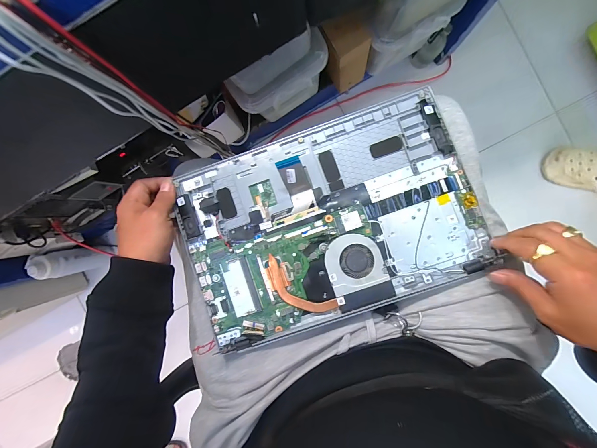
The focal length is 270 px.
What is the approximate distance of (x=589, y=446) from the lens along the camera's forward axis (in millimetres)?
248

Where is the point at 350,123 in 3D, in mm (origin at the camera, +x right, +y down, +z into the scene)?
(67, -129, 349)

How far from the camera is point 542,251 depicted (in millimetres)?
261

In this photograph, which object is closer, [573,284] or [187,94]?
[573,284]

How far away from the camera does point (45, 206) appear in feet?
2.358

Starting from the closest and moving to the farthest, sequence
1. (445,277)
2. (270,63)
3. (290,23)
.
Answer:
(445,277) → (290,23) → (270,63)

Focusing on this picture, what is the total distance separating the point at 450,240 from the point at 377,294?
11.2 cm

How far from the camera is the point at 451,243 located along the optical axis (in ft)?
1.088

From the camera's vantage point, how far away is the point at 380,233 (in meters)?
0.340

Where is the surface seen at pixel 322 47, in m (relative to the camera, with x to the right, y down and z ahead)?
(0.054, -0.394, 0.603)

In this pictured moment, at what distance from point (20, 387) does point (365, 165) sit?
5.839 feet

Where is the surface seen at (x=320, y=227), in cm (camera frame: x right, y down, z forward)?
(2.8, 0.5, 34.2)

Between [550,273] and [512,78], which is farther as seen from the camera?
[512,78]

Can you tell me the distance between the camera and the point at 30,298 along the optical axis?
33.62 inches

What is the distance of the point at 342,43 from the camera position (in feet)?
2.044

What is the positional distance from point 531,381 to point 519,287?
112 millimetres

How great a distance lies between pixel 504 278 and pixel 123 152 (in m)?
0.890

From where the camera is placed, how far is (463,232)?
0.330m

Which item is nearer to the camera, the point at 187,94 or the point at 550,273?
the point at 550,273

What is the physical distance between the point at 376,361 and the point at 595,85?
117.7 cm

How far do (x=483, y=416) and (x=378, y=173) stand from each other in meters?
0.263

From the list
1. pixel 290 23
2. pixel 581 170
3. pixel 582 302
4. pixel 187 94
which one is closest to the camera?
pixel 582 302

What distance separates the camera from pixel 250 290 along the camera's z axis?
346 millimetres
